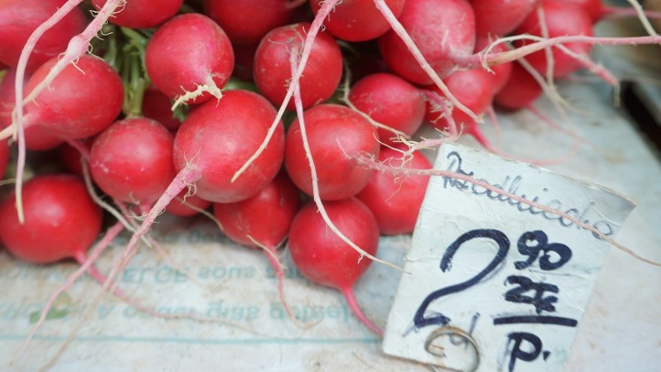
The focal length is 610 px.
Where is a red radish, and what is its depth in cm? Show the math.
Position in the image: (262, 221)
Opposite edges: (280, 171), (282, 303)
Span in the image = sqrt((282 - 280)^2 + (303 - 171)^2) = 132 px
Actual span: about 4.6 cm
Distance = focal length * actual span / span in the image = 610 * 4.6 / 132 = 21.3 cm
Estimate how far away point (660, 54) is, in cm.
31.1
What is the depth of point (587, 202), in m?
0.17
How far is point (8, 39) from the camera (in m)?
0.20
